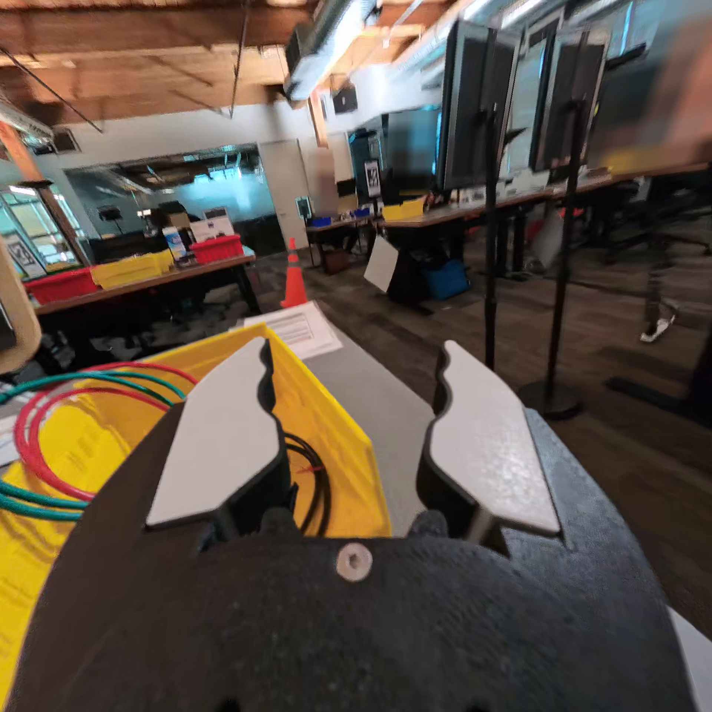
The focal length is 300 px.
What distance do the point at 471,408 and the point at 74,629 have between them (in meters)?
0.093

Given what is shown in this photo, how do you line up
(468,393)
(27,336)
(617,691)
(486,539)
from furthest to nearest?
(27,336) > (468,393) > (486,539) > (617,691)

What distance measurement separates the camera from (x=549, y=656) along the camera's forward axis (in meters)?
0.041

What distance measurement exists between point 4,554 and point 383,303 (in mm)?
2822

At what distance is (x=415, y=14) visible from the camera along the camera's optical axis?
180.48 inches

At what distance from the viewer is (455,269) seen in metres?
2.593

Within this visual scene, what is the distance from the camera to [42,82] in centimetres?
391.7

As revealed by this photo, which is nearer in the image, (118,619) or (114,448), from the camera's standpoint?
(118,619)

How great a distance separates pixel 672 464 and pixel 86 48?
6.442 m

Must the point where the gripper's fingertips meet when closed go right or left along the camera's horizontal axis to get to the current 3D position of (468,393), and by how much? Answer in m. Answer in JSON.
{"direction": "right", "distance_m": 0.036}

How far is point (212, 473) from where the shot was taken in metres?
0.069

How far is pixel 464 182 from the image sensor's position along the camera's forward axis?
80.0cm

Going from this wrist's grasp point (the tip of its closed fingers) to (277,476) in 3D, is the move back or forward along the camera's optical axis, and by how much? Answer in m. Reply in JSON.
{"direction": "back", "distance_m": 0.074}

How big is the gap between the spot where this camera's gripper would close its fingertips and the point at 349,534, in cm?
16.3

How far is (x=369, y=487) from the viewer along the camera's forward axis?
0.180 m

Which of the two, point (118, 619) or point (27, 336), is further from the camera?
point (27, 336)

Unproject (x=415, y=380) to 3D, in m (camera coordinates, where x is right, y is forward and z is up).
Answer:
(0.332, 1.655, -0.137)

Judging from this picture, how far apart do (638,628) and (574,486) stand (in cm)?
2.5

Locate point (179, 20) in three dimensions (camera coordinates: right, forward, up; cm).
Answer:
(-222.0, 376.2, 422.9)

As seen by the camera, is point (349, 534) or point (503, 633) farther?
point (349, 534)

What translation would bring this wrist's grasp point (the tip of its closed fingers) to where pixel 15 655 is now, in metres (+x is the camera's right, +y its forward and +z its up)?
(-0.178, 0.011, -0.164)

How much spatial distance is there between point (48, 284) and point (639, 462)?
99.94 inches

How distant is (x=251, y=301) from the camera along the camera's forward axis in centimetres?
203.6

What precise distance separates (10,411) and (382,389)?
2.245ft

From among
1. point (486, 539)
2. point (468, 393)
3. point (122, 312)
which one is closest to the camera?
point (486, 539)

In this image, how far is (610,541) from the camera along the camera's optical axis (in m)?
0.058

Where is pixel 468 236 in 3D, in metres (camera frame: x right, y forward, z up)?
(1.815, 4.800, 1.916)
